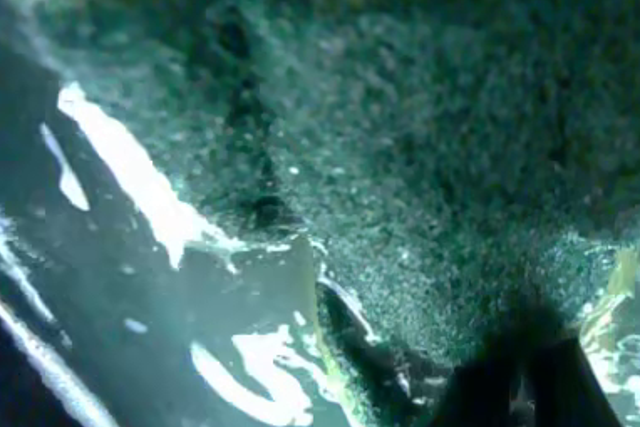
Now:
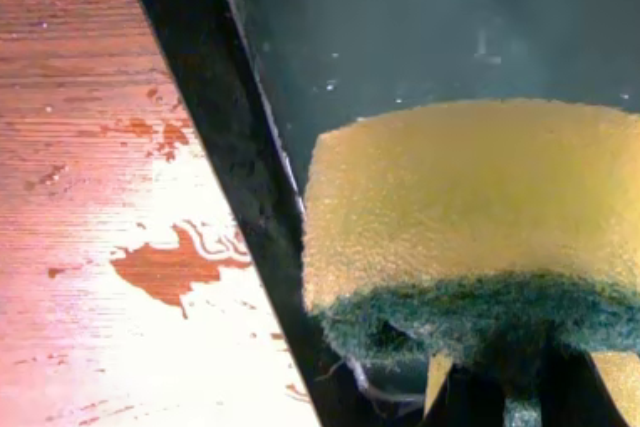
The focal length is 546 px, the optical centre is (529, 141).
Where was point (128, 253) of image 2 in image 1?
out of view
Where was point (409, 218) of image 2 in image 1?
moved
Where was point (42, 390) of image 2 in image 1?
out of view
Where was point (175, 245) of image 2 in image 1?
out of view
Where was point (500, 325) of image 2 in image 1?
on the gripper
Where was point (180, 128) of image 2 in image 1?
out of view
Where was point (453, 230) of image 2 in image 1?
moved
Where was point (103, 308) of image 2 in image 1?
out of view
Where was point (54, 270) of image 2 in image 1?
out of view
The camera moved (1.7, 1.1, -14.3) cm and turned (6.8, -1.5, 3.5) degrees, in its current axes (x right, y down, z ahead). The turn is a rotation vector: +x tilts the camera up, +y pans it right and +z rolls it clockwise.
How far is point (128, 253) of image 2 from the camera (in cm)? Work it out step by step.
Match in image 1: out of view, so can't triangulate
Depth by eye ≈ 25.5 cm
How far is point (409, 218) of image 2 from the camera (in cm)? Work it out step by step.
Match in image 1: it moved, so can't triangulate
Depth by eye ≈ 7.5 cm
